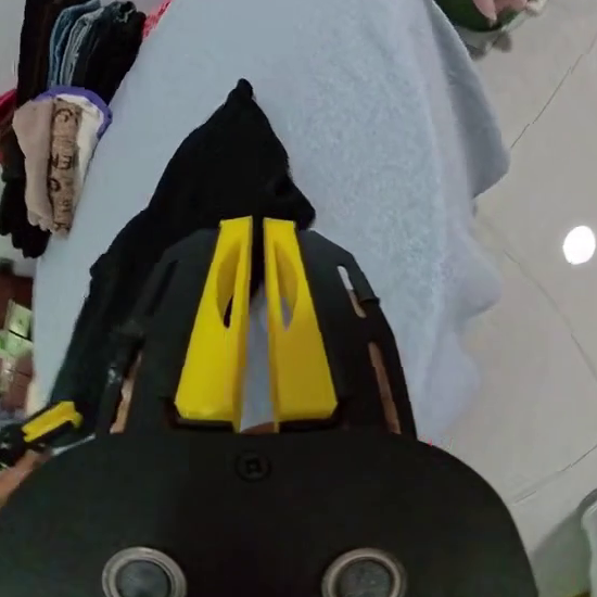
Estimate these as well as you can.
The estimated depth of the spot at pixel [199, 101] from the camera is 344 mm.
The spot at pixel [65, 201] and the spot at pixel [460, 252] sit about 856 mm from each other.
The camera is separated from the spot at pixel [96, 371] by 466 mm.
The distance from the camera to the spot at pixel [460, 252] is 196 mm.
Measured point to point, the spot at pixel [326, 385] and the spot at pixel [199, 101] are 424 mm apart.
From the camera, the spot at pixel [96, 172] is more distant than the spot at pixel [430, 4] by 394 mm.
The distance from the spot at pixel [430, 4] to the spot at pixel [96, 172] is 761 mm.
